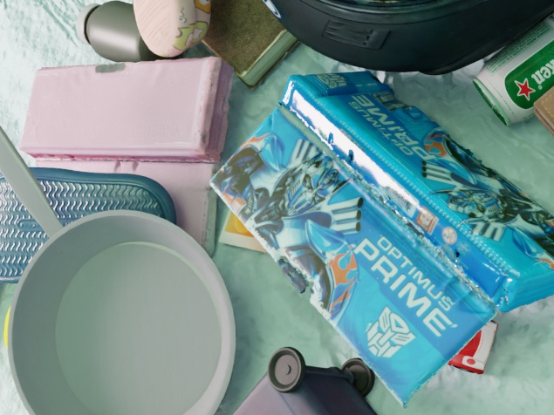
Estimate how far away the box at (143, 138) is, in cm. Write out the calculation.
Edge pixels: (19, 149), (224, 149)
Physical size ≈ 18.9 cm
Apparent size = 224 - 19 = 205 px
Focal length ≈ 800 px
Depth = focal length * physical size / apparent size = 800 * 18.9 / 205 = 73.8 cm
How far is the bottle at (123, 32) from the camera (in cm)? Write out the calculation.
Edge pixels: (81, 12), (160, 57)
Physical size ≈ 9.0 cm
Apparent size = sqrt((160 - 81)^2 + (57 - 12)^2) = 91 px
Depth = focal length * physical size / apparent size = 800 * 9.0 / 91 = 79.1 cm
